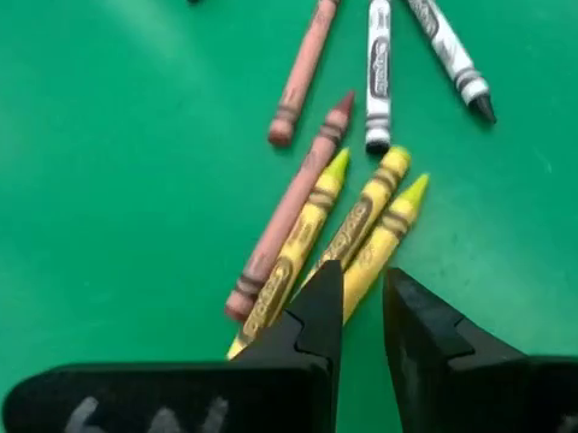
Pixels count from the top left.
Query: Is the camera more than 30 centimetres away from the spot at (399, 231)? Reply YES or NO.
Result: NO
